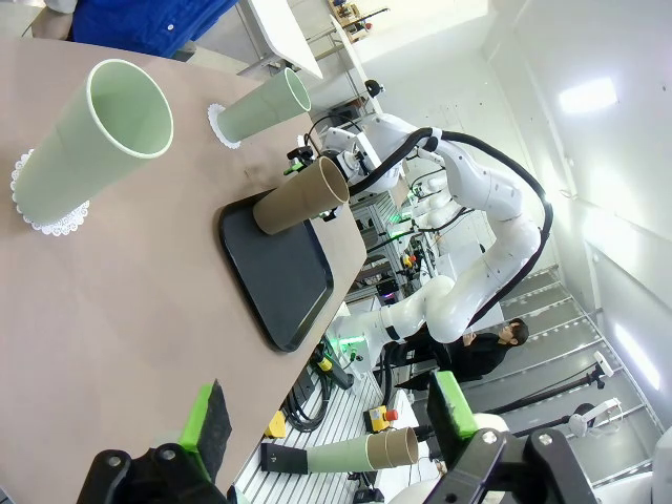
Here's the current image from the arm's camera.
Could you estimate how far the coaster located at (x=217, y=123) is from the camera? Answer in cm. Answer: about 63.5 centimeters
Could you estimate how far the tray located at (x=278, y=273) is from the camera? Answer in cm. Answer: about 66.9 centimeters
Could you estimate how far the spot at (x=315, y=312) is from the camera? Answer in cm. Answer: about 73.9 centimeters
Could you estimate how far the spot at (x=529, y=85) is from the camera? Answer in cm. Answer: about 373.0 centimeters
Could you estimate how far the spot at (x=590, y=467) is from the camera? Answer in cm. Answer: about 227.5 centimeters
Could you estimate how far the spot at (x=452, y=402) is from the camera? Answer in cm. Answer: about 11.1 centimeters
